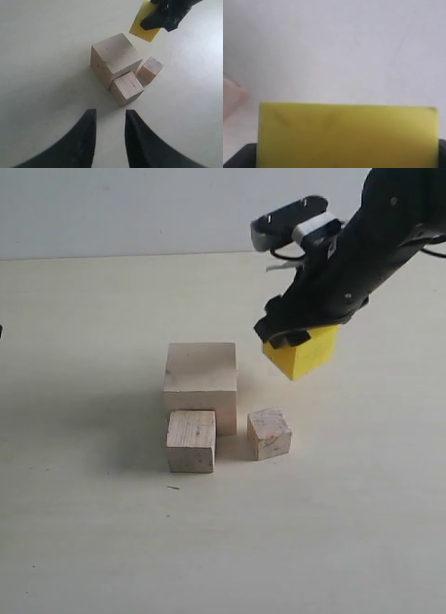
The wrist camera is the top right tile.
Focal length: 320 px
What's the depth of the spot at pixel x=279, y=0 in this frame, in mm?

About 231 millimetres

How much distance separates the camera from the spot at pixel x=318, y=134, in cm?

About 10.6 centimetres

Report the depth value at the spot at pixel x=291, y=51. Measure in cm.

About 22.8 centimetres

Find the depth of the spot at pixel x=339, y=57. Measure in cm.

About 22.9 centimetres

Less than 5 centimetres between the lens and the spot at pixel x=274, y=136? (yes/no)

No

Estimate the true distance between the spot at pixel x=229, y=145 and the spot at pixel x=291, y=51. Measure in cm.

About 7.5 centimetres

